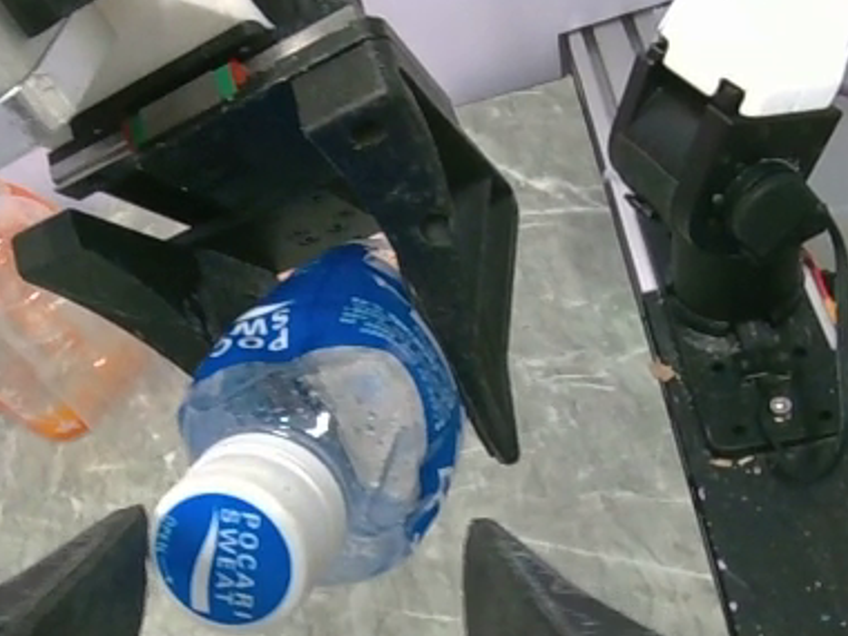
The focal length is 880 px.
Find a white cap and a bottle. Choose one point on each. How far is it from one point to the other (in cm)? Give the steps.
White cap: at (251, 527), depth: about 14.4 cm
Bottle: at (322, 416), depth: about 17.3 cm
Gap across the image: about 2.2 cm
Depth gap = 17.3 - 14.4 = 2.9 cm
Distance = sqrt(gap across the image^2 + depth gap^2) = sqrt(2.2^2 + 2.9^2) = 3.6 cm
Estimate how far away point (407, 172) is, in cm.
18.5
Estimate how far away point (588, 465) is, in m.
0.454
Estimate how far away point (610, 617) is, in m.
0.101
